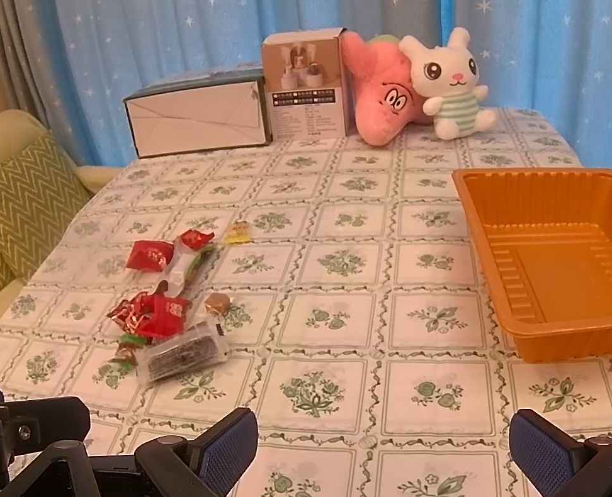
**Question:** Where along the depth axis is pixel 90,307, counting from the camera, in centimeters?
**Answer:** 51.3

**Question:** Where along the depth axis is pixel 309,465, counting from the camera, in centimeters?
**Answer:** 31.1

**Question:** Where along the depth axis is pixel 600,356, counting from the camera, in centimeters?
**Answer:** 33.8

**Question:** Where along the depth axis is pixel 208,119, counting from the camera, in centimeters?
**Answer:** 82.1

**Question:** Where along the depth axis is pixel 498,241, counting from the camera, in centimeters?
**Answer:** 49.7

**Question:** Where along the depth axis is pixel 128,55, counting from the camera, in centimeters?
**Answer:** 128.8

